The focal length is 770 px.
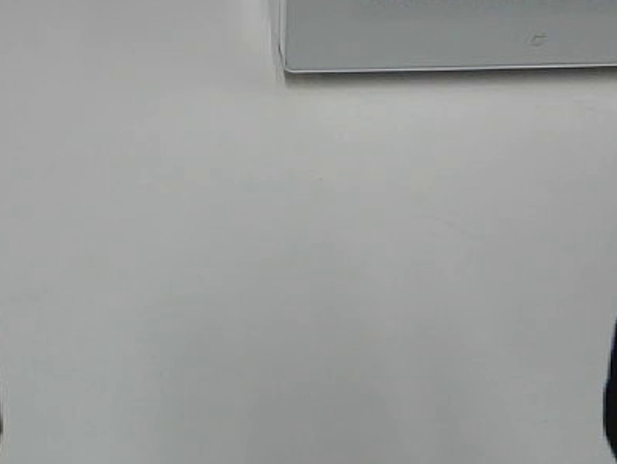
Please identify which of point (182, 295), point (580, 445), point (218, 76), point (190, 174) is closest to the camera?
point (580, 445)

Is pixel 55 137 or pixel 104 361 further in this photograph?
pixel 55 137

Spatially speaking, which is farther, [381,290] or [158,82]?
[158,82]

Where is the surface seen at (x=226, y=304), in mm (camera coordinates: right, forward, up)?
(-43, 411, -38)

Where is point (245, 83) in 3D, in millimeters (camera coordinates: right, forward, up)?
(-43, 518, 100)

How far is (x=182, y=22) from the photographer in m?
0.558

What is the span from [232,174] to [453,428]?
19.5 cm

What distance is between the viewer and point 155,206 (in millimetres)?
452

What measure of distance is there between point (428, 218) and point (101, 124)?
8.52 inches

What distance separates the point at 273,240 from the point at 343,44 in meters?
0.138

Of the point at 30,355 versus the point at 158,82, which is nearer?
the point at 30,355

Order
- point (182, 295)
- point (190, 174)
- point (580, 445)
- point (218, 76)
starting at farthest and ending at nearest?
1. point (218, 76)
2. point (190, 174)
3. point (182, 295)
4. point (580, 445)

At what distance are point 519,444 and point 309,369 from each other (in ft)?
0.339

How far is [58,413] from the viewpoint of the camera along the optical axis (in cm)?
37.4

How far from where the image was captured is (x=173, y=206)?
452 mm

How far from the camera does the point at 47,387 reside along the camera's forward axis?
382 millimetres

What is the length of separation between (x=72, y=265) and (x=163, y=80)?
0.508ft

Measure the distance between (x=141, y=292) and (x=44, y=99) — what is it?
0.173m

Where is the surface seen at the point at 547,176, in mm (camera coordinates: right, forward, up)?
(144, 468, 34)

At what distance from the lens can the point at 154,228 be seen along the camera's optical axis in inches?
17.41

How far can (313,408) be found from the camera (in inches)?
14.84

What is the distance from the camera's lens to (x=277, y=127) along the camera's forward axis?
0.492 metres

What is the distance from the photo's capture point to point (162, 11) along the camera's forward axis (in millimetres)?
565
